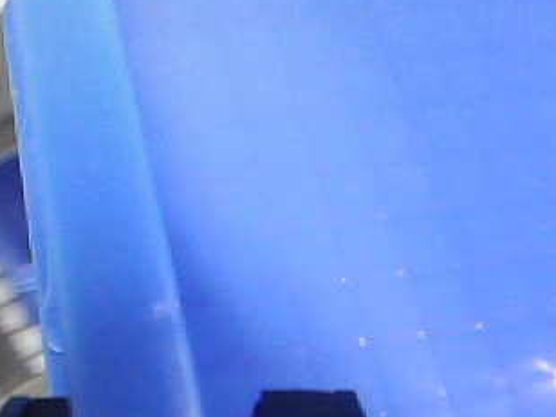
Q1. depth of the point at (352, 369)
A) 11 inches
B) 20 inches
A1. A)

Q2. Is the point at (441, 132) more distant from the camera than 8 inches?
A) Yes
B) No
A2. A)

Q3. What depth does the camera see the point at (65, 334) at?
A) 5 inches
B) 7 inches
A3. A)

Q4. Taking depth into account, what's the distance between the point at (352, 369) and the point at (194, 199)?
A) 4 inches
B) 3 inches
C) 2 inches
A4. B)

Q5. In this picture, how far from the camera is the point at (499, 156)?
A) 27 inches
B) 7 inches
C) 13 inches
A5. C)

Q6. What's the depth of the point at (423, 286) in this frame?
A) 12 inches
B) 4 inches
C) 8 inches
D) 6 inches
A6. A)

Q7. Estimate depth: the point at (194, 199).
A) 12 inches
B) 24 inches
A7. A)

